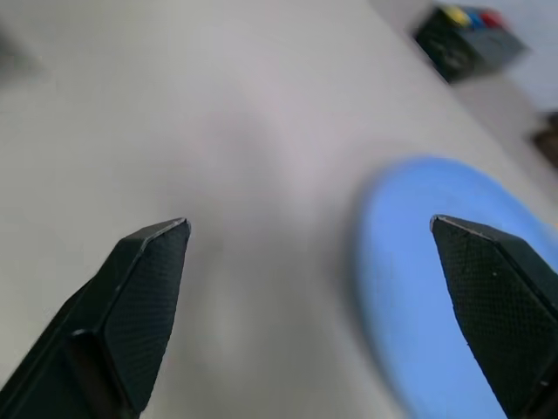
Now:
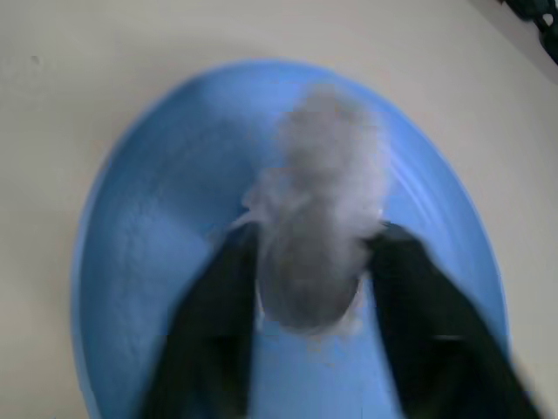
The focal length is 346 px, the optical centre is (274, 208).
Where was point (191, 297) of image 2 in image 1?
on the gripper
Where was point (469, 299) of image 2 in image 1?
on the gripper
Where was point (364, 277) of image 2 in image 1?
on the gripper
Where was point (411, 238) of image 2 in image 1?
on the gripper
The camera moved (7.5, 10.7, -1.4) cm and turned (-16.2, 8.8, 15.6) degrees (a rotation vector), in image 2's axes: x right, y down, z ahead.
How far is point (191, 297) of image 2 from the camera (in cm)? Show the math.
Match in image 1: it moves with the camera, so can't triangulate
Depth ≈ 6.7 cm
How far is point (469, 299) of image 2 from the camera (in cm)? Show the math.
Match in image 1: it moves with the camera, so can't triangulate
Depth ≈ 6.7 cm
